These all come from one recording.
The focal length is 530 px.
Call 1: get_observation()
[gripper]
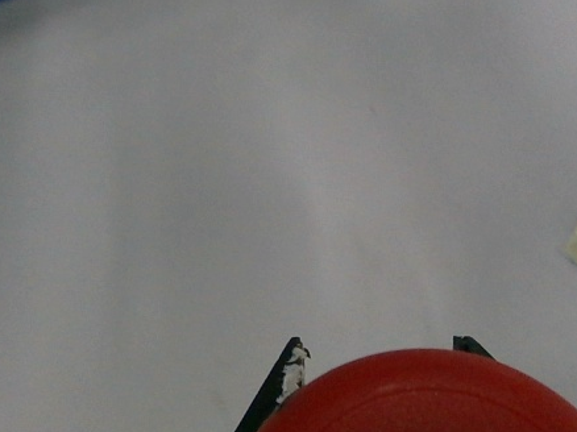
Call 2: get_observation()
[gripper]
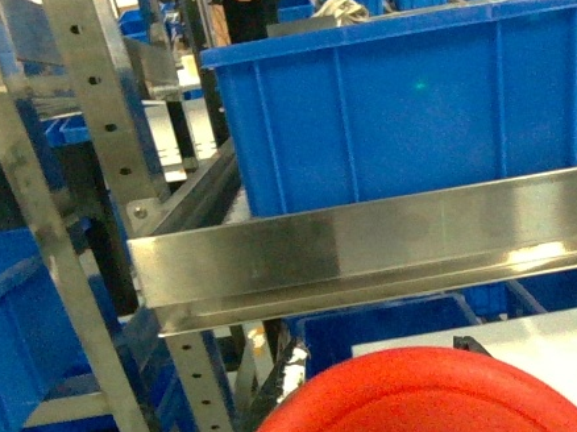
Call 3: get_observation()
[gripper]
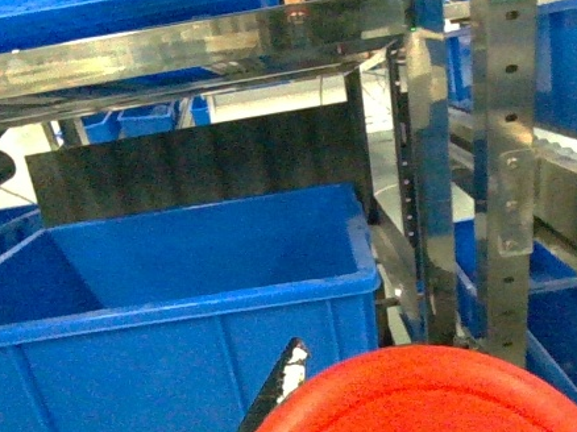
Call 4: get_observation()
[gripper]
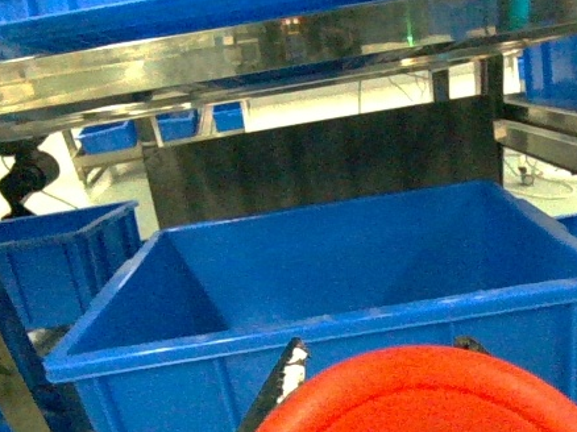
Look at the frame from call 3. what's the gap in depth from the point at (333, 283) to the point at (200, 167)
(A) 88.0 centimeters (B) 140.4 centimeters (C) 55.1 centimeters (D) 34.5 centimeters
D
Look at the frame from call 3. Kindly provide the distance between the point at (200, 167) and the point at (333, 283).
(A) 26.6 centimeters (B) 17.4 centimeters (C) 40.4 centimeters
C
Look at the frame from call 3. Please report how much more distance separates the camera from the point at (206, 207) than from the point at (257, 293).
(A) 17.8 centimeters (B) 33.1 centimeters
B
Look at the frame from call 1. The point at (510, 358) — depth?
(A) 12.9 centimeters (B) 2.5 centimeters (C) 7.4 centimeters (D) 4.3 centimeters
A
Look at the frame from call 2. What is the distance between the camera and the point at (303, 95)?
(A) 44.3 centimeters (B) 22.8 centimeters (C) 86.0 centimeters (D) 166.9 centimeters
A
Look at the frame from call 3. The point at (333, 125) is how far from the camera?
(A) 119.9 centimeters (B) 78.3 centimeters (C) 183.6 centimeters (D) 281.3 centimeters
B
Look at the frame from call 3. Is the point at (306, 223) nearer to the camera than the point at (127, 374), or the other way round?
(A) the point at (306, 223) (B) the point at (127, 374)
B
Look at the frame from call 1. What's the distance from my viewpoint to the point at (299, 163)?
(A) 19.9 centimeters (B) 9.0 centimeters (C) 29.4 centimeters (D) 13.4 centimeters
A
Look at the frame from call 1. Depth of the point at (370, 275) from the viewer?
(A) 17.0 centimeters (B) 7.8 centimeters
A
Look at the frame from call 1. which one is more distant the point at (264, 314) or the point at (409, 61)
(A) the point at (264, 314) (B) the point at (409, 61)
B
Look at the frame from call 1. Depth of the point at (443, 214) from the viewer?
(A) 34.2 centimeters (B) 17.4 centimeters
B
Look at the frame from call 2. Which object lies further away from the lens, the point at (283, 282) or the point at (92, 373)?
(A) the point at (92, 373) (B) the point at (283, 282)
A
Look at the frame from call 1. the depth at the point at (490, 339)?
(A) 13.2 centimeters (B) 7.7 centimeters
A
